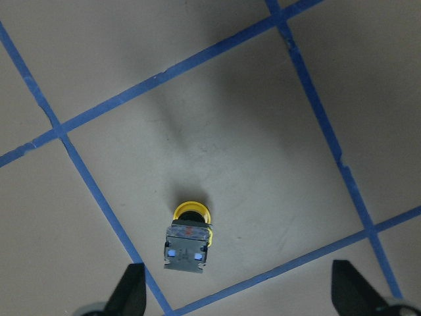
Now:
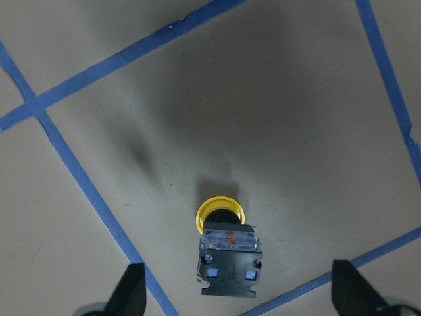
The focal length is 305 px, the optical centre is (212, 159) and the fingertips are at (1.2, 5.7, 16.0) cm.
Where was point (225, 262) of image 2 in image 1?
[180, 246]
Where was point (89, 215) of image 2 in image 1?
[95, 211]
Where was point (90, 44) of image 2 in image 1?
[99, 88]
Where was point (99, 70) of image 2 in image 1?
[104, 107]
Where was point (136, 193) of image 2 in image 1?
[130, 196]
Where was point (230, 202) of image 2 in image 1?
[199, 206]
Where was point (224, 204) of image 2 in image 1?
[194, 207]
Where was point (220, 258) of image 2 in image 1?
[177, 243]
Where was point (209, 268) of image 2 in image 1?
[169, 249]
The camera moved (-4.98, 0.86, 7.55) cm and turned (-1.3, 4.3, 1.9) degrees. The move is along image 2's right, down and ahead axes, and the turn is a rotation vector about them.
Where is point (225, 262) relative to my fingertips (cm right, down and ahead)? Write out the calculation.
Match in image 1: (180, 246)
Lens distortion: small
Corrected for the turn = (180, 246) rotated by (1.3, -4.3, -1.9) degrees = (160, 241)
Disparity in x = 160 − 225 = -65 px
Pixels from centre = 160 − 212 = -52 px
Depth = (focal length × move right − pixels from centre × move ahead) / disparity = (305 × (-4.98) − (-52) × 7.55) / (-65) = (-1518.9 − (-392.6)) / (-65) = -1126.3 / (-65) = 17.3 cm
Right of the camera = (x − centre x) × depth / focal length = (225 − 212) × 17.3 / 305 = 0.7 cm
Down from the camera = (y − centre y) × depth / focal length = (262 − 159) × 17.3 / 305 = 5.8 cm
From the fingertips = (right, down, depth) − fingertips = (0.7, 5.8, 17.3) − (1.2, 5.7, 16.0) = (-0.5, 0.1, 1.3) cm
Would the fingertips close on that exact spot? maybe
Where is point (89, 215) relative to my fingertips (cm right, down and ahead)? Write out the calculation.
Match in image 1: (95, 211)
Lens distortion: small
Corrected for the turn = (95, 211) rotated by (1.3, -4.3, -1.9) degrees = (70, 210)
Disparity in x = 70 − 89 = -19 px
Pixels from centre = 70 − 212 = -142 px
Depth = (focal length × move right − pixels from centre × move ahead) / disparity = (305 × (-4.98) − (-142) × 7.55) / (-19) = (-1518.9 − (-1072.1)) / (-19) = -446.8 / (-19) = 23.5 cm
Right of the camera = (x − centre x) × depth / focal length = (89 − 212) × 23.5 / 305 = -9.5 cm
Down from the camera = (y − centre y) × depth / focal length = (215 − 159) × 23.5 / 305 = 4.3 cm
From the fingertips = (right, down, depth) − fingertips = (-9.5, 4.3, 23.5) − (1.2, 5.7, 16.0) = (-10.7, -1.4, 7.5) cm
Would the fingertips close on that exact spot? no
